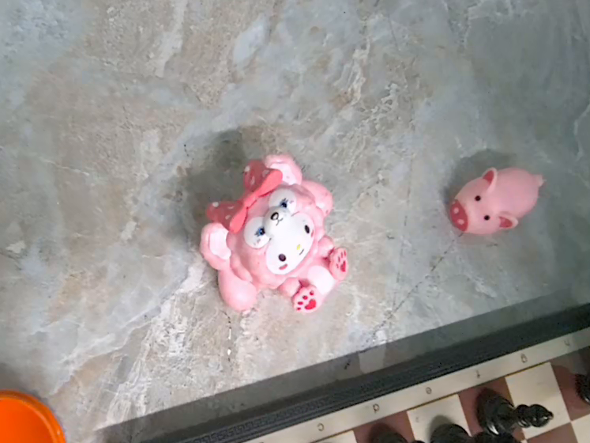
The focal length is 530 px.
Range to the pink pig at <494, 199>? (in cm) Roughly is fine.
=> 32 cm.
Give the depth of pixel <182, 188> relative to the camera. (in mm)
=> 274 mm.
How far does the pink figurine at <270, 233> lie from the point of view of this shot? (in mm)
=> 241 mm.
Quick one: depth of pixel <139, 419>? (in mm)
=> 230 mm.
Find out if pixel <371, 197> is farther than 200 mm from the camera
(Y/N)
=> Y.
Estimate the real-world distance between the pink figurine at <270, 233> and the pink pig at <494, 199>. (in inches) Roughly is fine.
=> 6 in.
